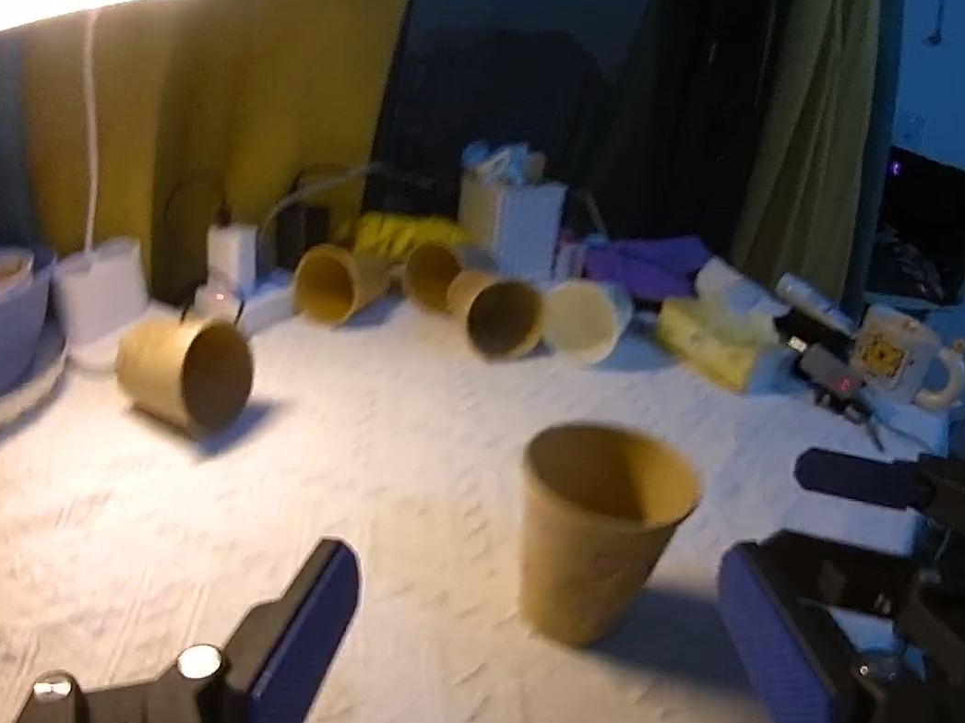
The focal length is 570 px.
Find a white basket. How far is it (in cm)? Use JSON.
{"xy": [515, 221], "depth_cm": 62.1}
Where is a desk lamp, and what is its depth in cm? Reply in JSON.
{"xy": [100, 283], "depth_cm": 34.9}
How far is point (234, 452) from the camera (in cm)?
31.0
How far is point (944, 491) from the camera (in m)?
0.185
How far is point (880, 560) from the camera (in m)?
0.124
